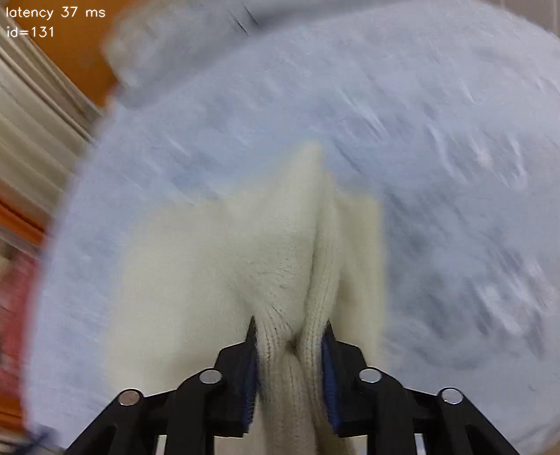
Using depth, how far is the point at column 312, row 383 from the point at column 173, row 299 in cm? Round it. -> Around 22 cm.
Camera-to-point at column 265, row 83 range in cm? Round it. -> Around 45 cm.
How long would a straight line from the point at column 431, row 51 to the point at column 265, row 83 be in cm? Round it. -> Around 31 cm.
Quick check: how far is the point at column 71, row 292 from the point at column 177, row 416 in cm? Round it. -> Around 49 cm.
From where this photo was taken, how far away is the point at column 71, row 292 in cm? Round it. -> Around 39 cm.
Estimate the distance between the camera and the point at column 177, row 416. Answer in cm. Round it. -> Around 6 cm.
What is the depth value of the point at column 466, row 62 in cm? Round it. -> Around 31 cm.
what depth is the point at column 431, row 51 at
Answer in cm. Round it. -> Around 35 cm.
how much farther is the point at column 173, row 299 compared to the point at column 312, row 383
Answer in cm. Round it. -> Around 18 cm.
